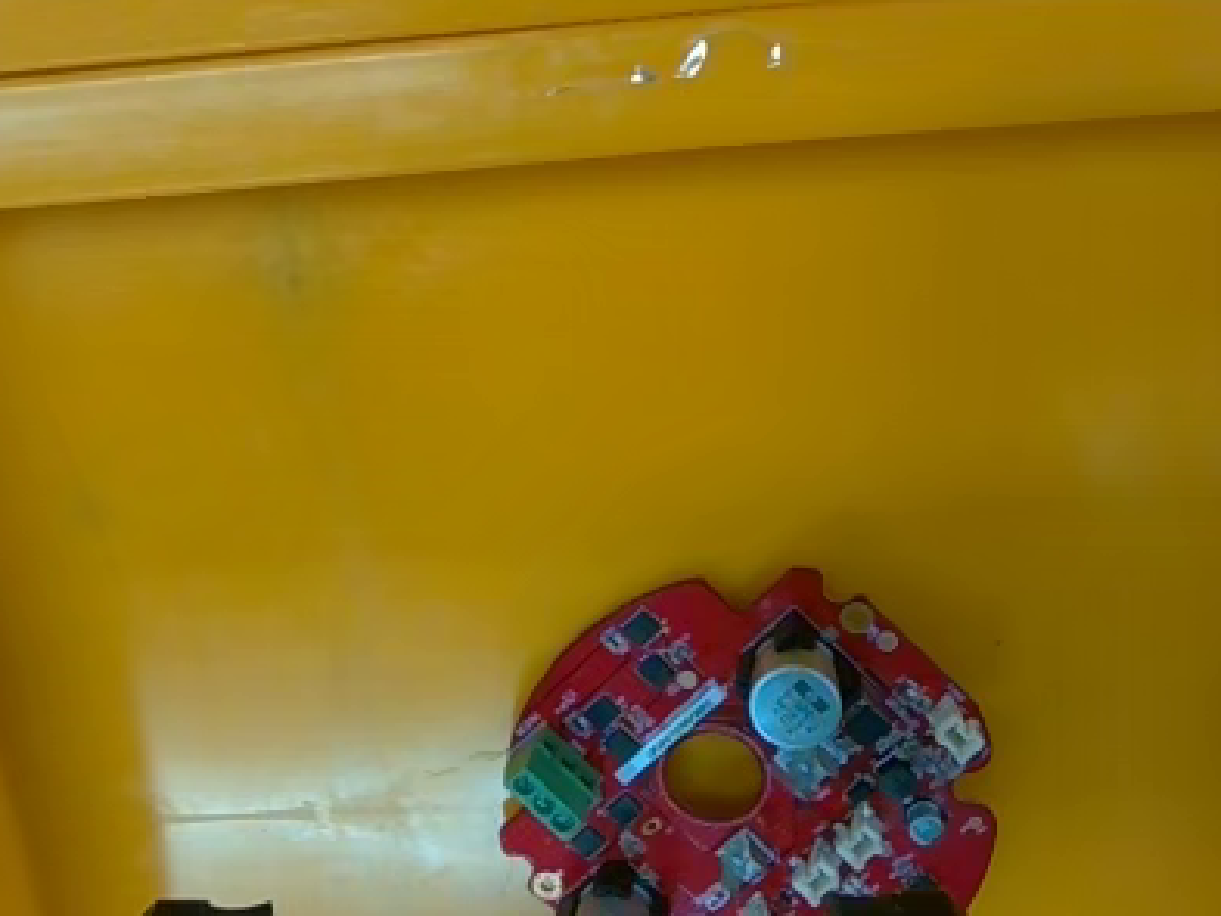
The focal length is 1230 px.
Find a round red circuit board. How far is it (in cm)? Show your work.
Location: (744, 830)
Edges: (550, 909), (939, 670)
Size in the image = √((939 − 550)² + (909 − 670)²) = 457 px
Physical size ≈ 9.2 cm
Distance from the camera = focal length × physical size ÷ size in the image = 1230 × 9.2 ÷ 457 = 24.8 cm
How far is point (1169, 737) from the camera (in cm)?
23.4
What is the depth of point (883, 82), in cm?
13.7
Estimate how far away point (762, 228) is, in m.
0.207
